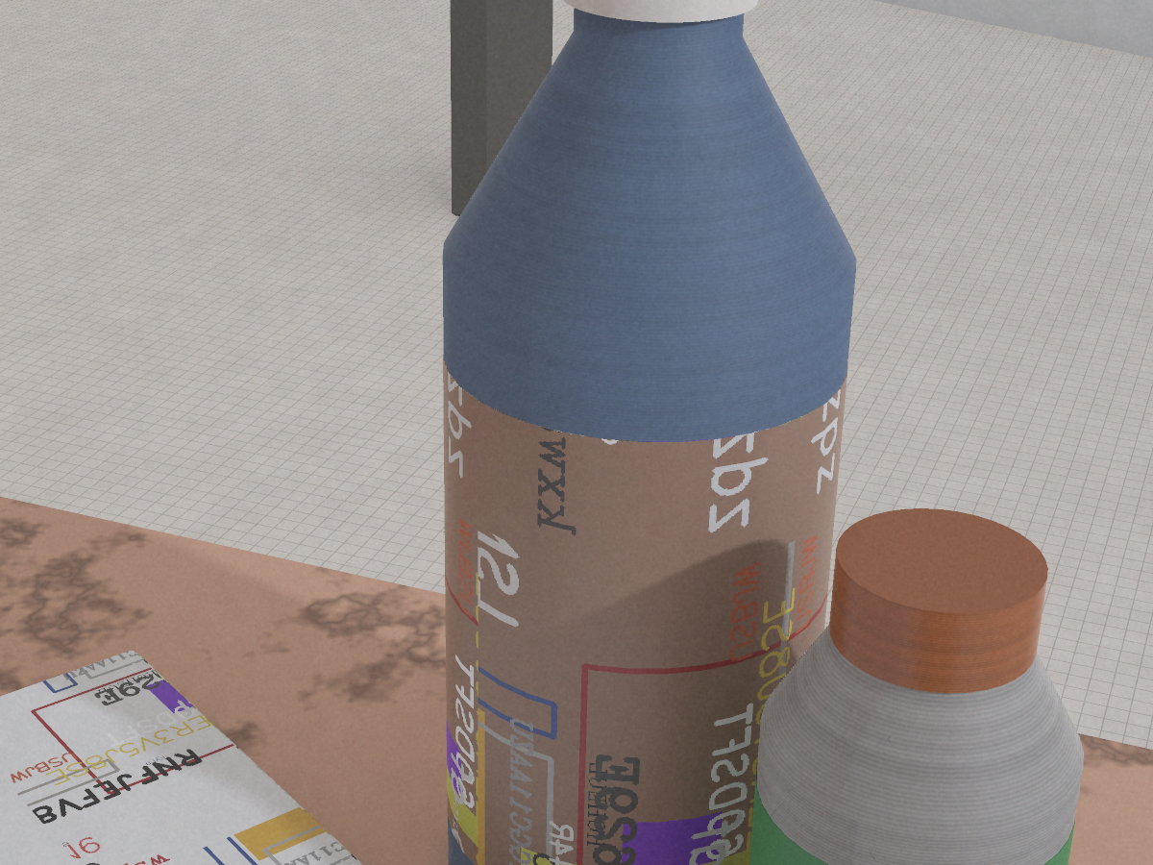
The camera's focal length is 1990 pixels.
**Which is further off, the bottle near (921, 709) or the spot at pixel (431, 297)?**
the spot at pixel (431, 297)

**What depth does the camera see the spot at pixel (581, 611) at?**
about 12.4 inches

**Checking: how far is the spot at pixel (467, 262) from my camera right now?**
about 12.1 inches

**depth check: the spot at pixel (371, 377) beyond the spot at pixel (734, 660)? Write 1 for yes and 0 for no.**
1

